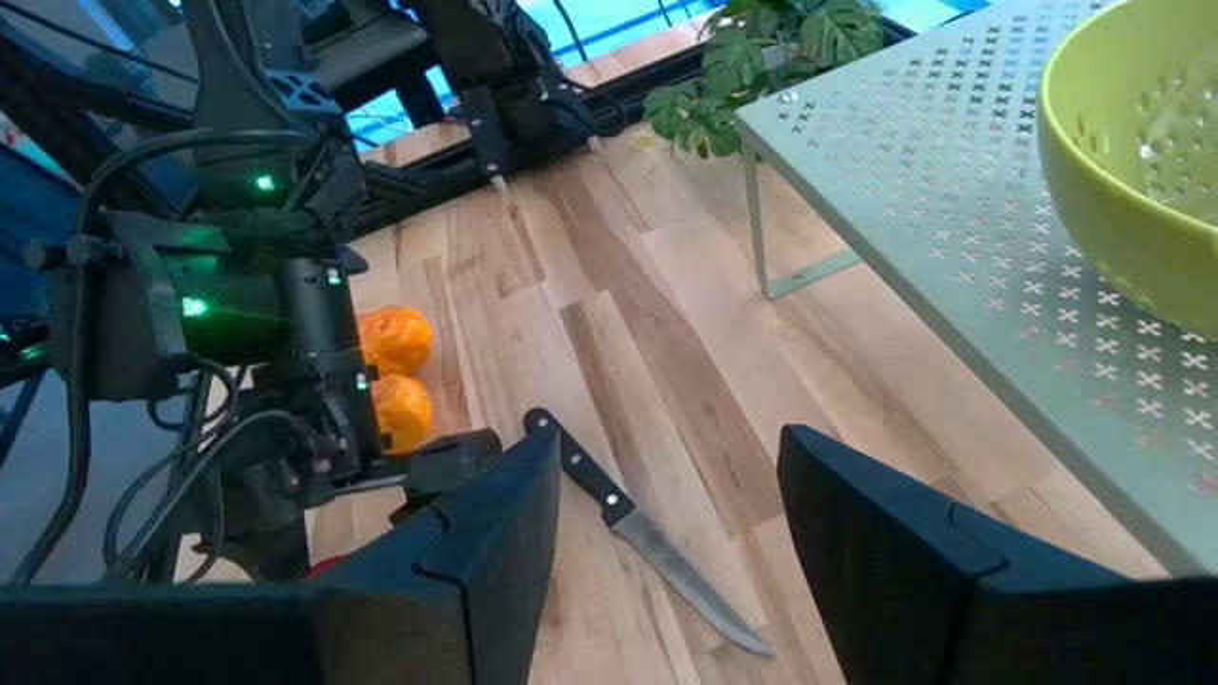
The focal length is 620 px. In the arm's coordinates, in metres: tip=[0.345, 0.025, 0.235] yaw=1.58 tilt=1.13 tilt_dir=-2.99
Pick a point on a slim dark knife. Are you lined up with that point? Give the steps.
Slim dark knife: pixel (638, 533)
Going straight down, the gripper lands: below the picture
Error right in the picture ≈ -0.072 m
Error up in the picture ≈ 0.102 m
Picture right, in the arm's axes = (cos(yaw), sin(yaw)) = (cos(1.58), sin(1.58)) = (-0.009, 1.000)
Picture up, in the arm's axes = (-sin(yaw), cos(yaw)) = (-1.000, -0.009)
Move = error right · picture right + error up · picture up = -0.072 · (-0.009, 1.000) + 0.102 · (-1.000, -0.009) = (-0.101, -0.073) m
Target = tip + move = (0.345, 0.025) + (-0.101, -0.073) = (0.244, -0.048) m
Distance to move = √((-0.101)² + (-0.073)²) = 0.125 m
Lined up (within 0.02 m)? 0.125 ≥ 0.02, so no
